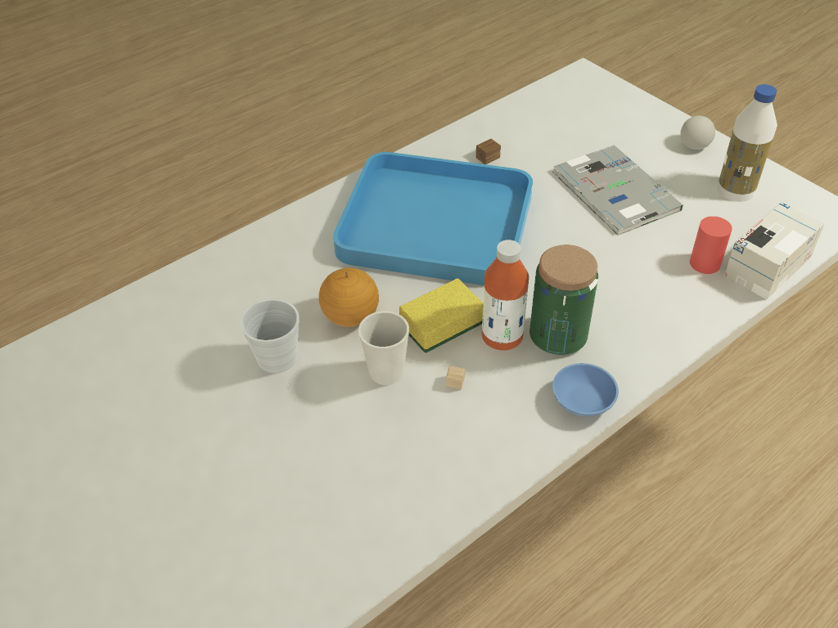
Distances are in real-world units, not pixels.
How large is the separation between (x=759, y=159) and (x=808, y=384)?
76.1cm

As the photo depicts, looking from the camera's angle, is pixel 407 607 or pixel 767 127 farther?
pixel 407 607

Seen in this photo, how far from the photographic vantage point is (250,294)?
1317 mm

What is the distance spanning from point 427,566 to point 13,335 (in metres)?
1.455

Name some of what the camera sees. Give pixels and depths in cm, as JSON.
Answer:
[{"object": "tray", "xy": [431, 216], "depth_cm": 142.7}, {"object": "book", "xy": [617, 190], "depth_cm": 145.1}]

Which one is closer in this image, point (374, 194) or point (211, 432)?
point (211, 432)

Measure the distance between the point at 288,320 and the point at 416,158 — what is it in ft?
1.375

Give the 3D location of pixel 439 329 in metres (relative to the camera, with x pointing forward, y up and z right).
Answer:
(1.215, -0.020, 0.027)

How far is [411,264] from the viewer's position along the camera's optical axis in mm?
1326

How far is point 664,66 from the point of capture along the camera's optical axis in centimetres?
284.2

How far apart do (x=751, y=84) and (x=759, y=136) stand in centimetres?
156.3

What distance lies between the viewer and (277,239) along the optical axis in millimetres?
1400

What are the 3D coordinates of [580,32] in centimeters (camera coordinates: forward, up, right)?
(299.7, 94.0, 53.9)

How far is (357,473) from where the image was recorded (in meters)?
1.101

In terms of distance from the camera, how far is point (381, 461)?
1.112m

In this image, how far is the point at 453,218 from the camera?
4.666 feet

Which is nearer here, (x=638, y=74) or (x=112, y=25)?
(x=638, y=74)

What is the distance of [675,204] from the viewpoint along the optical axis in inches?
56.09
